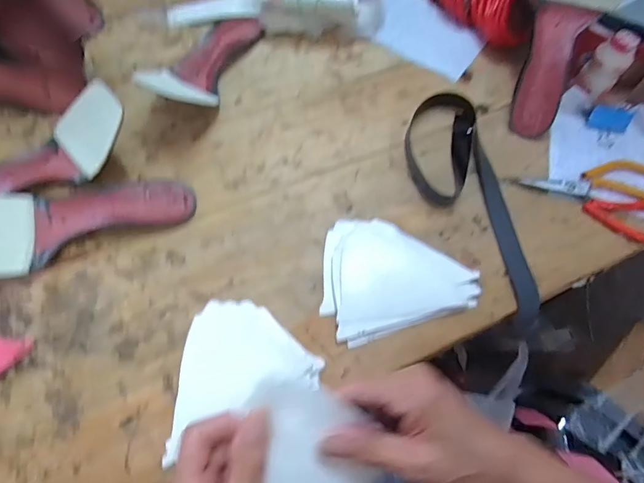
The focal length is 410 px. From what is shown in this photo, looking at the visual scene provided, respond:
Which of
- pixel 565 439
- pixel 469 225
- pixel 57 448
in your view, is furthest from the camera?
pixel 565 439

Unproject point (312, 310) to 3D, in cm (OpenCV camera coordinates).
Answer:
(-0.9, 7.0, 41.3)

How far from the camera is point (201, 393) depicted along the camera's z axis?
14.41 inches

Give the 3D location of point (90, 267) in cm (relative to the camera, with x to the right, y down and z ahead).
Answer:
(-24.0, 2.7, 42.9)

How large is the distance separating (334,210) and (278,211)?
0.212ft

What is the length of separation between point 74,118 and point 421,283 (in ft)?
1.400

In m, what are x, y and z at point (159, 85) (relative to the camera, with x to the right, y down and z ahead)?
(-0.201, -0.193, 0.508)

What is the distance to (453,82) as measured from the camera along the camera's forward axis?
56.8cm

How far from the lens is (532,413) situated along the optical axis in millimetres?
555

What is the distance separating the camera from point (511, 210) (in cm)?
47.7

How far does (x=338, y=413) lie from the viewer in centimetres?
27.3

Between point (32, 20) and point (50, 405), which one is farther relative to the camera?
point (32, 20)

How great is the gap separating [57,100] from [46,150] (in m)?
0.073

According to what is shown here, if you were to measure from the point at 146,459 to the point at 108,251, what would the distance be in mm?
210

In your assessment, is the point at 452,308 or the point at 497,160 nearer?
the point at 452,308

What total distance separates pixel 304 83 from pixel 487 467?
1.603ft

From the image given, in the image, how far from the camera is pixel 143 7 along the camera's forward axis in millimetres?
615

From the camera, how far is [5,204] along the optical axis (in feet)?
1.408

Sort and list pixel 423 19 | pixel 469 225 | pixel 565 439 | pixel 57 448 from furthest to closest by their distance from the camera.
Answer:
pixel 423 19 > pixel 565 439 > pixel 469 225 > pixel 57 448

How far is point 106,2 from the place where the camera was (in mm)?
612

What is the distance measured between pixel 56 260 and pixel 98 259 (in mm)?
42

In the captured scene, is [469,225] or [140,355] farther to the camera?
[469,225]

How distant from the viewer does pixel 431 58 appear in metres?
0.593
